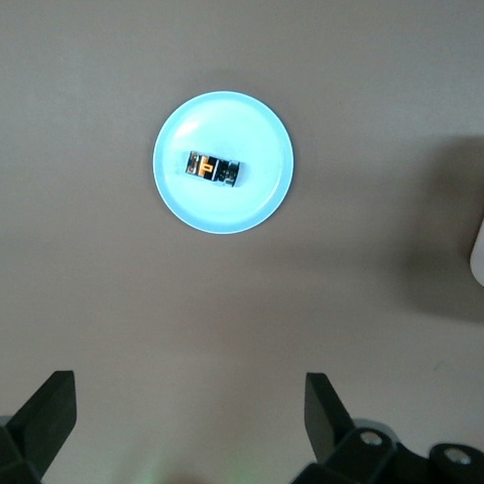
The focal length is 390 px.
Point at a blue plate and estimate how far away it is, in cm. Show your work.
Location: (228, 126)
Edge pixels: (223, 92), (223, 233)
Apparent span = 233 - 92 = 141 px
Actual span: about 18.5 cm
Distance = focal length * actual span / apparent span = 390 * 18.5 / 141 = 51.2 cm
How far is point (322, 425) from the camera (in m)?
0.13
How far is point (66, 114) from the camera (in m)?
0.53
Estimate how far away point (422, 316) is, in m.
0.57
